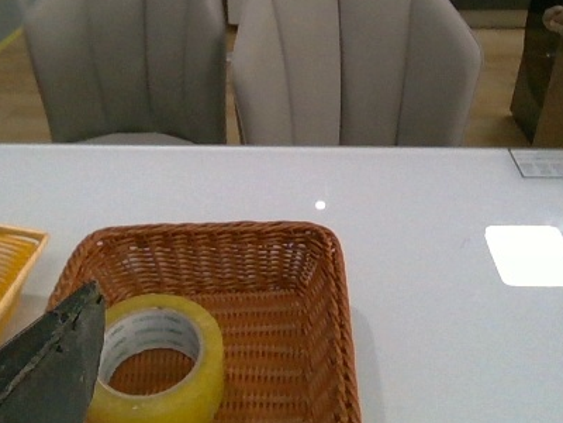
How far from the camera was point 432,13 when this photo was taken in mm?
1010

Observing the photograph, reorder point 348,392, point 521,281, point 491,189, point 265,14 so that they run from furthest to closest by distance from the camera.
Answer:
point 265,14 → point 491,189 → point 521,281 → point 348,392

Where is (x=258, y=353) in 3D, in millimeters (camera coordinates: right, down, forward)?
(-20, 124, 501)

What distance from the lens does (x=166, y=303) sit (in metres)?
0.48

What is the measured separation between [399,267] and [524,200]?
9.26 inches

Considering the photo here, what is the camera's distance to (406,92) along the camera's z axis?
1.10 m

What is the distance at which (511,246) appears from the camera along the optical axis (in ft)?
2.12

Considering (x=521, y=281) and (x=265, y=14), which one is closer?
(x=521, y=281)

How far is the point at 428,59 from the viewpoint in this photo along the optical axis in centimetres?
104.6

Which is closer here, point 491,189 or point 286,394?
point 286,394

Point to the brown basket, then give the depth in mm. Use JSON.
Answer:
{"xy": [199, 236], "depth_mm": 545}

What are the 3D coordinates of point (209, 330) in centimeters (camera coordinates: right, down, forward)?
(-5.8, 9.5, 45.6)

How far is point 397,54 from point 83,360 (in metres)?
1.05

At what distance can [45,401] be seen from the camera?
0.269 ft

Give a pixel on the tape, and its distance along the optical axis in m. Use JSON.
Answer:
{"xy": [156, 408], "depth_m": 0.402}

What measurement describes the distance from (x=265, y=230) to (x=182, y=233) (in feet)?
0.26

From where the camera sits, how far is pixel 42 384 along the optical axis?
0.264 feet

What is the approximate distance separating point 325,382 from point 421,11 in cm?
79.2

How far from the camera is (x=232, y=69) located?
100.3cm
